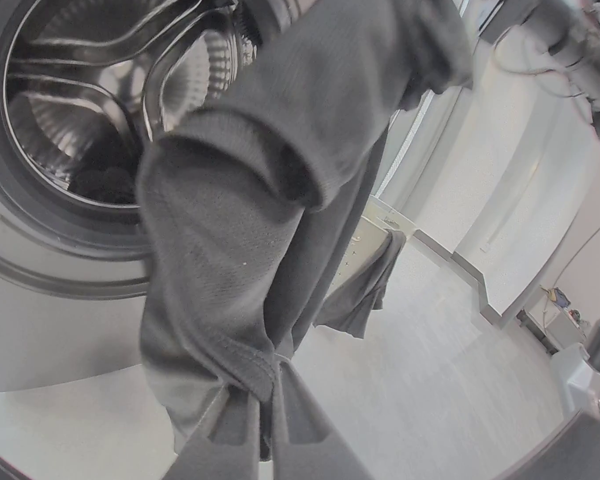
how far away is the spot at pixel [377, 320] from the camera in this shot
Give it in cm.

85.5 centimeters.

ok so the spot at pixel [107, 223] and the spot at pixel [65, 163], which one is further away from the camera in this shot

The spot at pixel [65, 163].

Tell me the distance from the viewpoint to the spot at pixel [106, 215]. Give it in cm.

22.2 centimeters.

